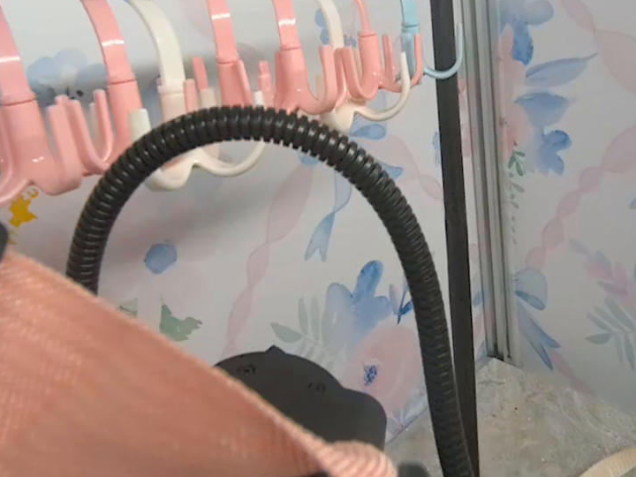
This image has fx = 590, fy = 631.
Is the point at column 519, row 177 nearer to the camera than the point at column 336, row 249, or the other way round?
point at column 336, row 249

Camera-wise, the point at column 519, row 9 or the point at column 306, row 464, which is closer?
point at column 306, row 464

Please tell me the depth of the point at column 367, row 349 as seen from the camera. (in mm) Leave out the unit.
767

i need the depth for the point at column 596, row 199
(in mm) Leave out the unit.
744

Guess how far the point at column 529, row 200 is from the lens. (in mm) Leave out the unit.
827

